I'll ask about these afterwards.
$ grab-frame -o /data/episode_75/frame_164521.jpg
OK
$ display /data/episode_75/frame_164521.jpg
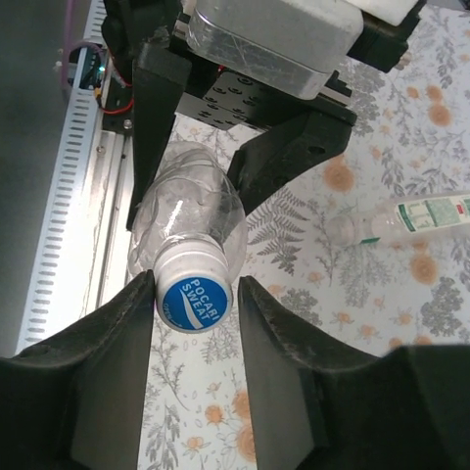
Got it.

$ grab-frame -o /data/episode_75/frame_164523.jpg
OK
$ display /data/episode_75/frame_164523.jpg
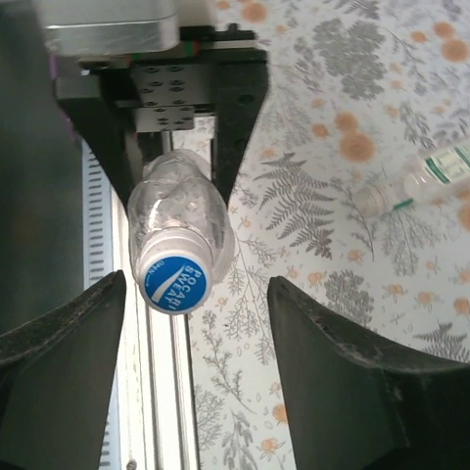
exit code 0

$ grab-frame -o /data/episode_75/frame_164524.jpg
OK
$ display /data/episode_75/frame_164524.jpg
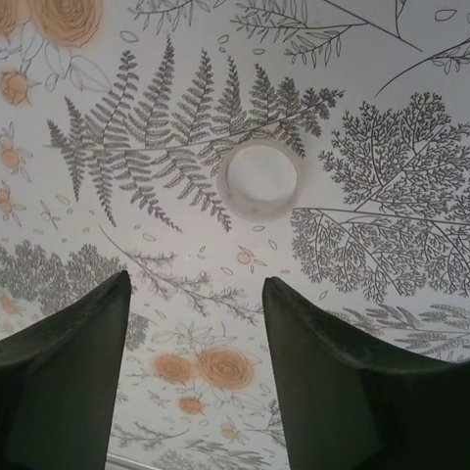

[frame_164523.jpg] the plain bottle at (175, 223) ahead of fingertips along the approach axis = 3.6 cm.
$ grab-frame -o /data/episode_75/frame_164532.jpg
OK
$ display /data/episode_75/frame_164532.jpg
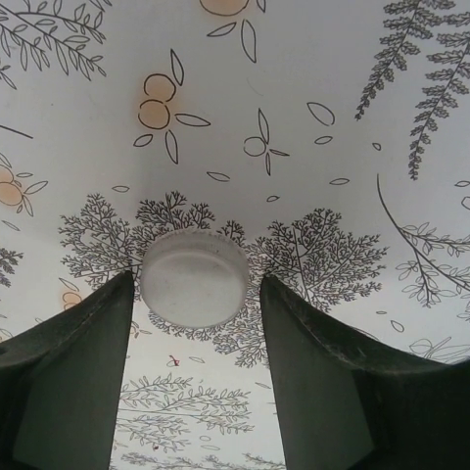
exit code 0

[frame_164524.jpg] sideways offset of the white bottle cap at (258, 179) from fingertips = Right: 3.1 cm.
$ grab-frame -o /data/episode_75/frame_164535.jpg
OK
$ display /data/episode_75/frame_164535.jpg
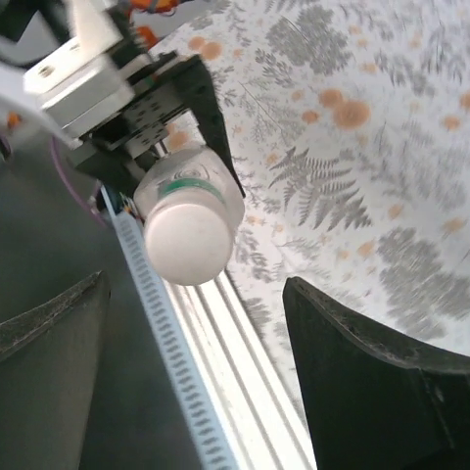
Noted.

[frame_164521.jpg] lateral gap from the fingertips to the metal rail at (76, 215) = Left: 15.6 cm.
